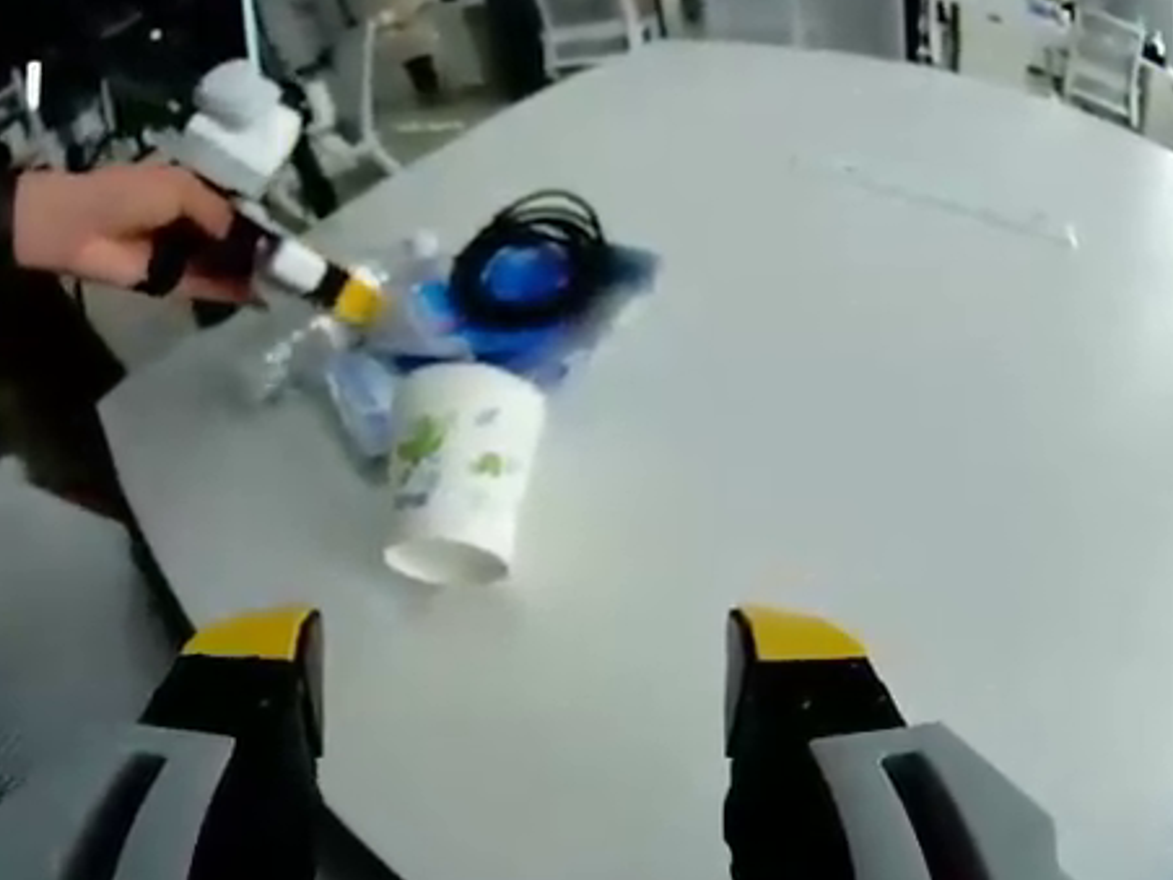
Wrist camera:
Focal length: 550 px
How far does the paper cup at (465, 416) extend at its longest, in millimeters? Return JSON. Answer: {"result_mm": 99}
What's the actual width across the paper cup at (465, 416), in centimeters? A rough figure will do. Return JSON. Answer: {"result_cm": 6}
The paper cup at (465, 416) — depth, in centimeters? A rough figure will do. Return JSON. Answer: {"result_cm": 23}
